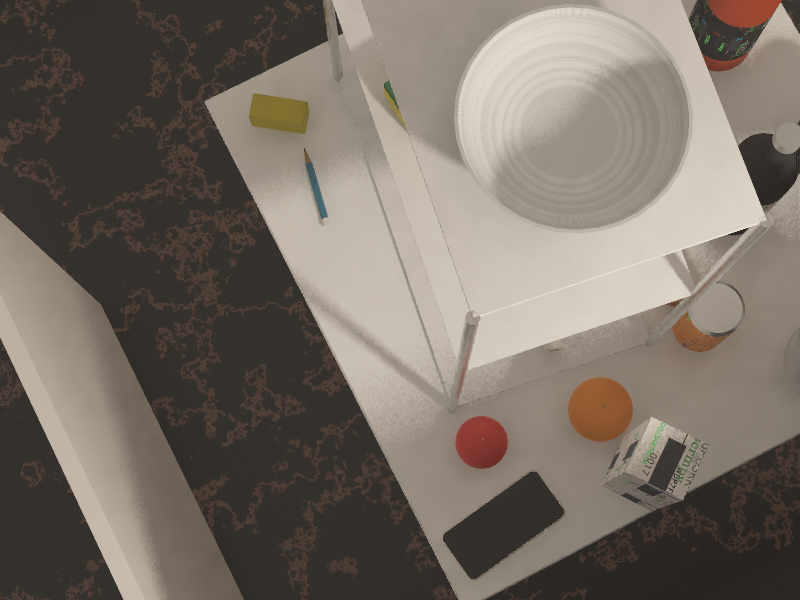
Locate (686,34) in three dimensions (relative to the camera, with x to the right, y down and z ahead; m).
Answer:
(0.242, -0.225, 1.305)

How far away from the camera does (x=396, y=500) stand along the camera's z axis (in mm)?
2590

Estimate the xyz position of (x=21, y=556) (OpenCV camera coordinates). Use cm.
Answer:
(-63.2, 42.8, 257.7)

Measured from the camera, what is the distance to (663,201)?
127.8cm

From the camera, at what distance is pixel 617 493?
6.102 feet

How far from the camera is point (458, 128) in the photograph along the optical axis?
124.4 cm

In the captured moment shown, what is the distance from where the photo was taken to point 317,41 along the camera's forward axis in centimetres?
274.1

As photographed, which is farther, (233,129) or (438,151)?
(233,129)

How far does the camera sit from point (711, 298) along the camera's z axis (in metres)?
1.784

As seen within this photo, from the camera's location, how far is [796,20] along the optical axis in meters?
2.742

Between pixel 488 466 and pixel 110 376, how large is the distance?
0.702 meters

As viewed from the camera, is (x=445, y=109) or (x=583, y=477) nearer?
(x=445, y=109)

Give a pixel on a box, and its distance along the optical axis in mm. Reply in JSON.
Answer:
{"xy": [654, 465], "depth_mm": 1651}

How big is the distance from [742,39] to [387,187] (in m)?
0.467

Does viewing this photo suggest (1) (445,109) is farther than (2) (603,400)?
No

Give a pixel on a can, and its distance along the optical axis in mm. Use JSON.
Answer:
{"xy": [711, 318], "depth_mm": 1780}

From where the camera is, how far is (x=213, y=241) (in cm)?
267.5

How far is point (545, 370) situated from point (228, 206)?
0.964 m

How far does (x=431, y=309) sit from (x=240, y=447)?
807 mm
